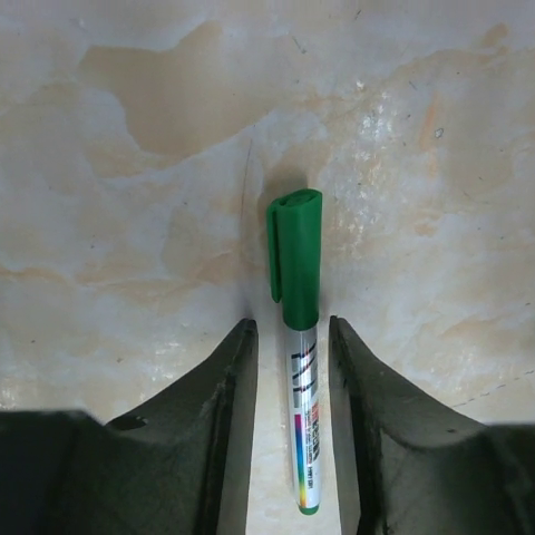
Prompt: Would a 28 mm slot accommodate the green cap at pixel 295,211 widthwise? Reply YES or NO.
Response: YES

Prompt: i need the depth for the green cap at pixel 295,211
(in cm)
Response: about 12 cm

